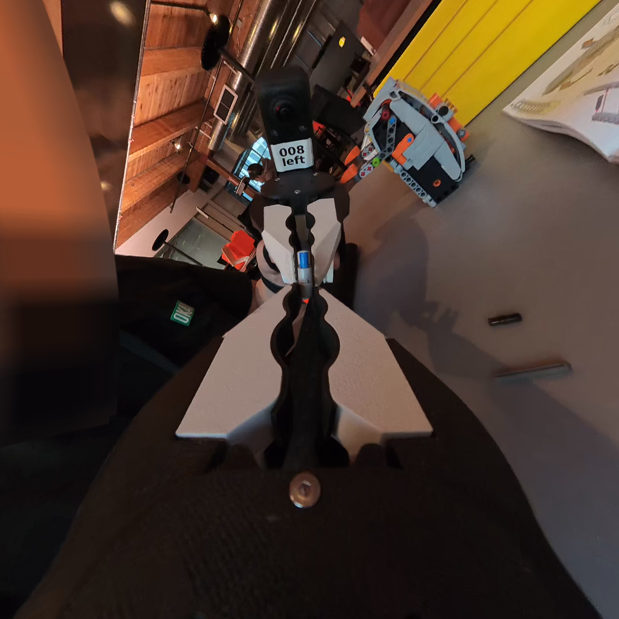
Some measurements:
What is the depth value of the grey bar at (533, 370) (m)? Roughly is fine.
0.13 meters.
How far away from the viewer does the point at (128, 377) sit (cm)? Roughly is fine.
Maybe 28 centimeters.
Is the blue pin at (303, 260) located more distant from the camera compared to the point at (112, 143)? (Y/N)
N.
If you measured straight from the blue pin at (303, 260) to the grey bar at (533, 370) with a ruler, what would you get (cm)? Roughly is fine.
13 centimeters
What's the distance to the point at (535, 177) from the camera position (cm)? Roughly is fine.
Somewhere near 20 centimeters.
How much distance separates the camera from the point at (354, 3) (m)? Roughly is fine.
4.71 meters or so.
